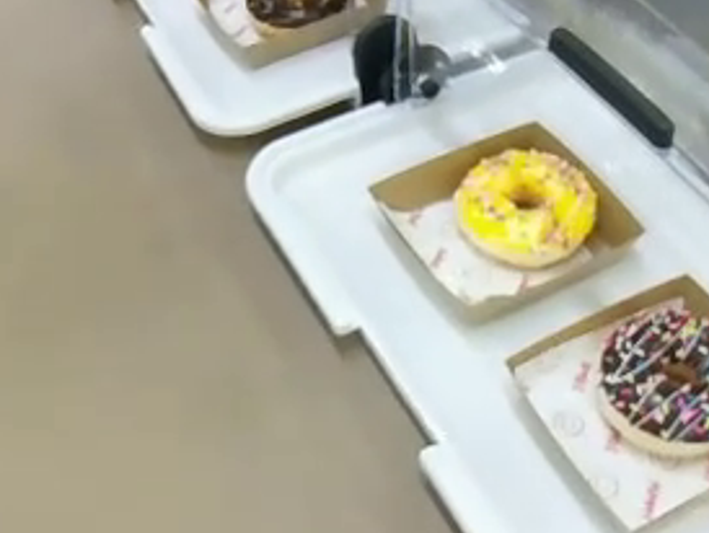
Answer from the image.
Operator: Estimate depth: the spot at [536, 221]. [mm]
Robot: 608
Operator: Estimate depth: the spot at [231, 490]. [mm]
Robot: 535
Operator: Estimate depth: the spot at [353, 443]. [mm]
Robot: 551
